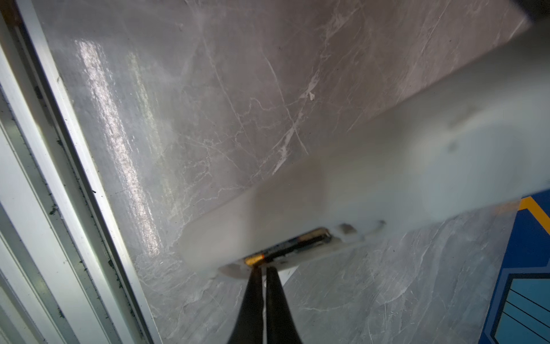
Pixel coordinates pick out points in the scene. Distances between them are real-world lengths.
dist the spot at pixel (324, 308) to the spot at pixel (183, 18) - 36 centimeters.
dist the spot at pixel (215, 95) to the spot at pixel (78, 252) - 17 centimeters.
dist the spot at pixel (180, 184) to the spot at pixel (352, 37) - 22 centimeters.
